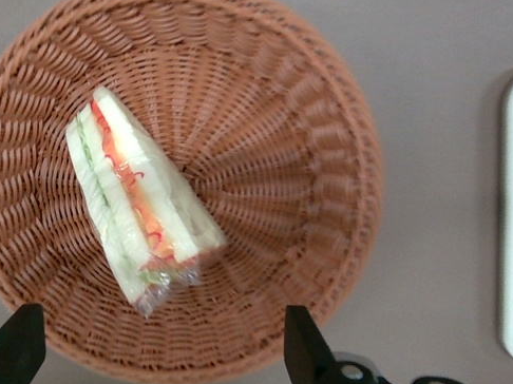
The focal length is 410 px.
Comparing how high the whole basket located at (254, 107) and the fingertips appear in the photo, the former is higher.
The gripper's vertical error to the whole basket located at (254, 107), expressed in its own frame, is 8.2 cm up.
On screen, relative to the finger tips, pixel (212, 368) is lower.
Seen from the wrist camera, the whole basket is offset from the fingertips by 5.7 cm to the right.
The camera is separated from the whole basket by 31.4 cm.
